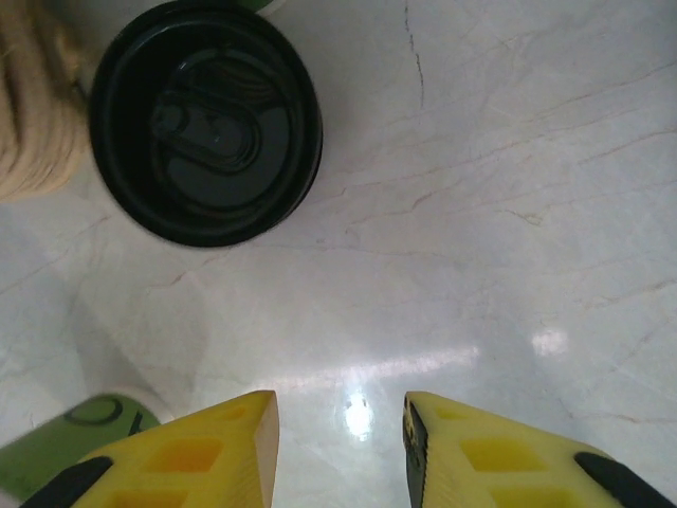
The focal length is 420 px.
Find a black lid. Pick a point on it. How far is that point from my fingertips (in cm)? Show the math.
Where the fingertips would meet: pixel (340, 412), depth ≈ 9.3 cm
Black lid: pixel (206, 121), depth ≈ 18.0 cm
Forward = object depth - fingertip depth = 18.0 - 9.3 = 8.7 cm
Right of the fingertips ≈ -5.7 cm
Down from the fingertips ≈ -9.3 cm
Distance = √(forward² + right² + down²) = √(8.7² + (-5.7)² + (-9.3)²) = 14.0 cm
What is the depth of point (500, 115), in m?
0.184
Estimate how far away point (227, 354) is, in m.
0.237
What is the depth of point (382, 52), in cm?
18.9
